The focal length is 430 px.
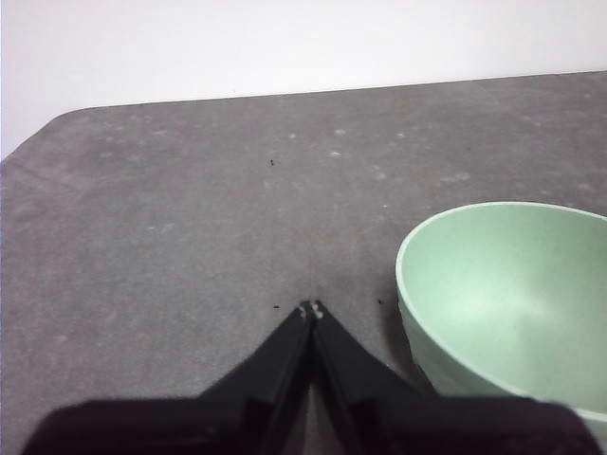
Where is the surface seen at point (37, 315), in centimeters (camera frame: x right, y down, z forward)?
(-19.8, 6.3, 31.3)

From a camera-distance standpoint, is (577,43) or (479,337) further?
(577,43)

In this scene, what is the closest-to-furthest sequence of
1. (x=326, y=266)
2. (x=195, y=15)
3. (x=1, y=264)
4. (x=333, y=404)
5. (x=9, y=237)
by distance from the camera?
(x=333, y=404) < (x=326, y=266) < (x=1, y=264) < (x=9, y=237) < (x=195, y=15)

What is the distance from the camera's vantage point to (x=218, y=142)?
58.3 centimetres

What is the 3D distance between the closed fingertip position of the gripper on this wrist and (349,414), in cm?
6.1

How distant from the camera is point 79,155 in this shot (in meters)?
0.568

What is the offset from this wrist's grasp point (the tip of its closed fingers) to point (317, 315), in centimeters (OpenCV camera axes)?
(0.2, -0.3, -1.5)

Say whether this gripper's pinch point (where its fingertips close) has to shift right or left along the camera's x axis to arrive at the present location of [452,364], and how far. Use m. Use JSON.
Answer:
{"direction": "right", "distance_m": 0.057}

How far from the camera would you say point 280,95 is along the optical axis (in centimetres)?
76.2

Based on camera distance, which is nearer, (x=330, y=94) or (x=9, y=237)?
(x=9, y=237)

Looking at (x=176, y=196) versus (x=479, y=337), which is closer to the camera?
(x=479, y=337)

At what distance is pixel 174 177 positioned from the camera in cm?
49.6

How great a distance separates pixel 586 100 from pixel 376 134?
0.341 meters

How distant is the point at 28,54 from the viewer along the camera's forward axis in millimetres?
698

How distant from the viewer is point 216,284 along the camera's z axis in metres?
0.332

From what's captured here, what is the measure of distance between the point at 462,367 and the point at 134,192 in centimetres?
40.2

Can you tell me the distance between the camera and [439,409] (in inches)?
2.17

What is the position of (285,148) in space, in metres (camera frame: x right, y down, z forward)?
(-0.032, -0.103, 0.555)

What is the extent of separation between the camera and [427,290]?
254 mm

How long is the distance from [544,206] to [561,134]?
0.348m

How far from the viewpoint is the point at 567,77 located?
76.2 cm

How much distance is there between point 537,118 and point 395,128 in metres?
0.194

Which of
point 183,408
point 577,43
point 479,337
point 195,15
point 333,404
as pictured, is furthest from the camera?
point 577,43

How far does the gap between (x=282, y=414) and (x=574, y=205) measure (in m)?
0.412

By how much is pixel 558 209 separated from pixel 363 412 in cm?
24.6

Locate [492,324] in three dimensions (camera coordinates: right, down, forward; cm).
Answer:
(11.4, 6.0, 27.1)

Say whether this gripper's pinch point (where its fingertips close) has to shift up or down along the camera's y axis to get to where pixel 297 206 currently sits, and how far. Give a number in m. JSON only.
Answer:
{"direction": "up", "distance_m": 0.049}
